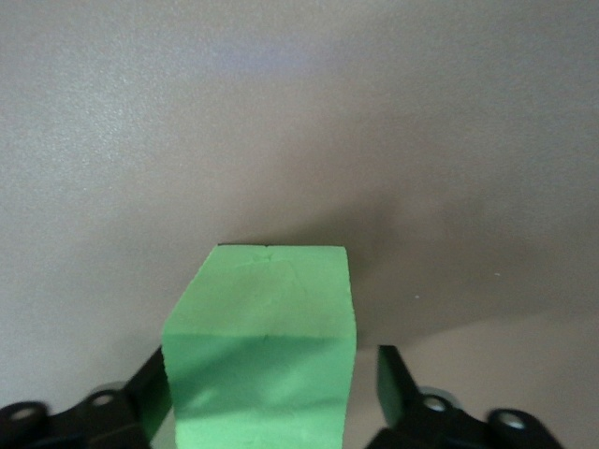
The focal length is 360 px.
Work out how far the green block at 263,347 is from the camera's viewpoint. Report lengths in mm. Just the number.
106
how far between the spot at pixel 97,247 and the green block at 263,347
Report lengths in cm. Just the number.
10.5
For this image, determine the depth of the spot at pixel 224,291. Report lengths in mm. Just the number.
124
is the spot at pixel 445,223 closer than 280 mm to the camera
yes
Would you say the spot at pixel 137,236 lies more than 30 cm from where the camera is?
no
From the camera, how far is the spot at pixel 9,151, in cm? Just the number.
14.9
